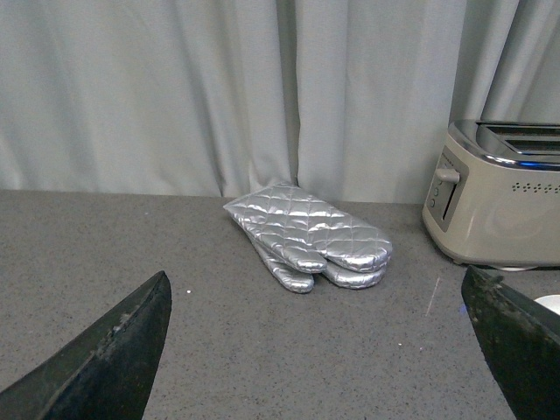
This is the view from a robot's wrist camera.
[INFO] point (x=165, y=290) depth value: 9.5 centimeters.
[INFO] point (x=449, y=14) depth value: 50.4 centimeters.
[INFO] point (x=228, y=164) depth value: 66.0 centimeters.
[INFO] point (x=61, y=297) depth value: 45.8 centimeters.
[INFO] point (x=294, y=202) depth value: 60.7 centimeters.
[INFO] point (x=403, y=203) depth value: 69.4 centimeters.
